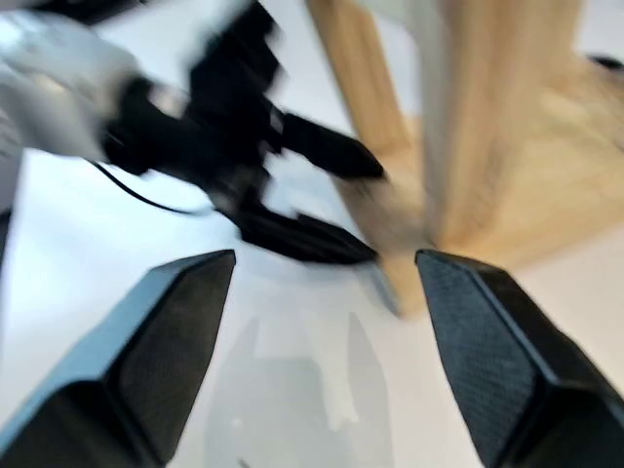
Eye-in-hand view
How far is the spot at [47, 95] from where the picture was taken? 14.7 cm
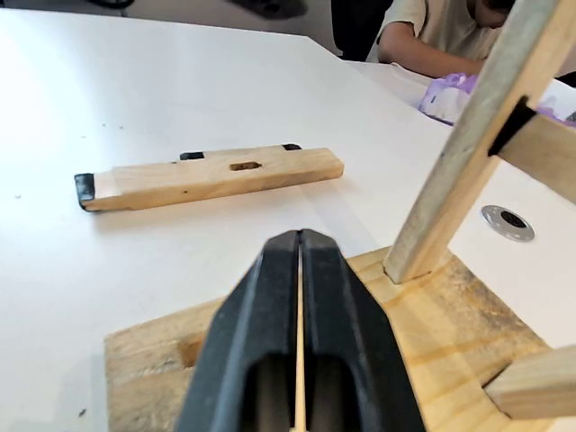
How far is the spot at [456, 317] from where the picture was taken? 17.8 cm
